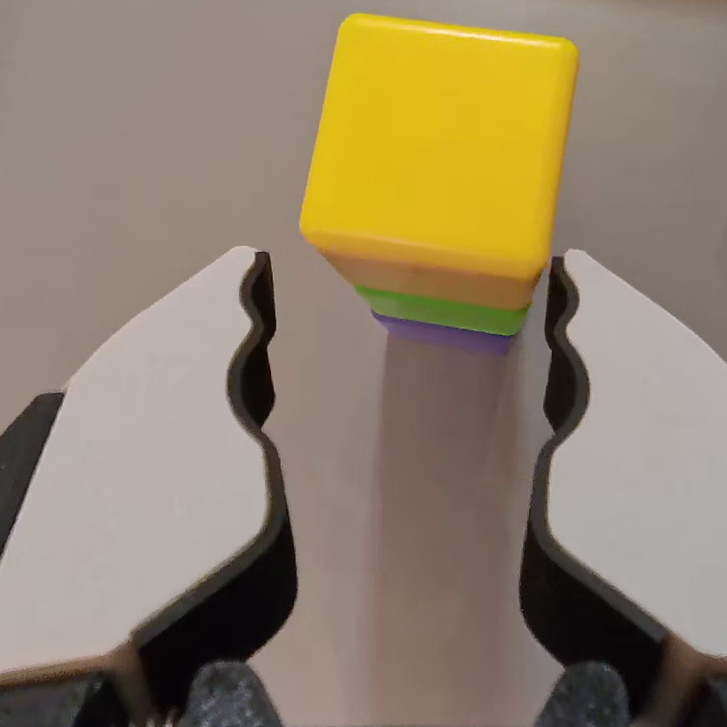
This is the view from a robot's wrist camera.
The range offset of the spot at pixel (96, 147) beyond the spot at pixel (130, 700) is 19.6 cm.
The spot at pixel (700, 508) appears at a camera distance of 7.5 cm.
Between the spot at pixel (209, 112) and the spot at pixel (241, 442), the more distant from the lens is the spot at pixel (209, 112).
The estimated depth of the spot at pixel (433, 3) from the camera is 24.5 cm.
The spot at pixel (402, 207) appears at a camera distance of 11.4 cm.
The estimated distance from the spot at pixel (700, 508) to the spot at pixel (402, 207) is 6.5 cm.
